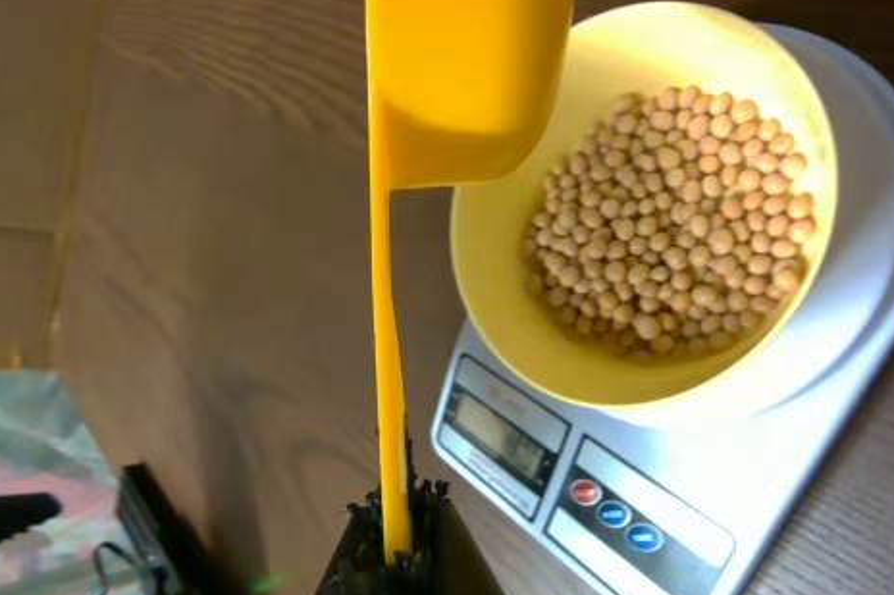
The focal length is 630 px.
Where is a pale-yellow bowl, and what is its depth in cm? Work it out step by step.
Pixel: (648, 47)
Edges: (530, 382), (776, 42)
Size in the image = sqrt((776 - 530)^2 + (382 - 42)^2) = 420 px
Physical size: about 11.5 cm
Distance = focal length * physical size / size in the image = 630 * 11.5 / 420 = 17.2 cm
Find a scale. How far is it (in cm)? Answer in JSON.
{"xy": [652, 499], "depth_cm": 24.0}
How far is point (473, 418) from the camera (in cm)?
30.7
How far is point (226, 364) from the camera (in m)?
0.525
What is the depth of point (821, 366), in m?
0.188
